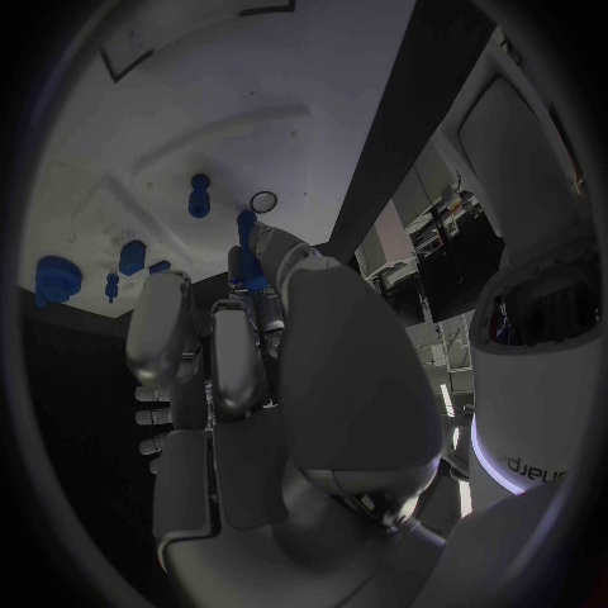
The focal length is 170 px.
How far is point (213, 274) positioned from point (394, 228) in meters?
1.618

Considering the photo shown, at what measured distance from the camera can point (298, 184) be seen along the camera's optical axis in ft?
0.415

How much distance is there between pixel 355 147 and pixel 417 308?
167.3 centimetres

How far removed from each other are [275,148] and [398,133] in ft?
0.333

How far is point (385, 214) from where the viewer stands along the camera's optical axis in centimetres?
135.4

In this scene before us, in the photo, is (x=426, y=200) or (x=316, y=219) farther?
(x=426, y=200)

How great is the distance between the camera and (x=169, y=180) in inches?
3.04

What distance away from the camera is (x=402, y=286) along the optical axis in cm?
152.2

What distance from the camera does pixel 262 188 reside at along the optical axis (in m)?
0.116

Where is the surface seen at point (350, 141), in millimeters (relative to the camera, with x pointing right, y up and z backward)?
(37, 96, -101)

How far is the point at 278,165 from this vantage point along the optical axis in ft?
0.336

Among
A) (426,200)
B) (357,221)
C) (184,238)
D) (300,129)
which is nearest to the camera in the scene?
(300,129)

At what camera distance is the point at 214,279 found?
23.3 cm

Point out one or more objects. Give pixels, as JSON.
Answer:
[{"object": "small ring", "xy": [262, 202]}]

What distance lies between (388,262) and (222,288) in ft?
4.672

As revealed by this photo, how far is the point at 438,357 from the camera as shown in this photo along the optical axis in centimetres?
231.1

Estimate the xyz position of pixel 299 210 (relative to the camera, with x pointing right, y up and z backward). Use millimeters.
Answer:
(-1, 73, -159)
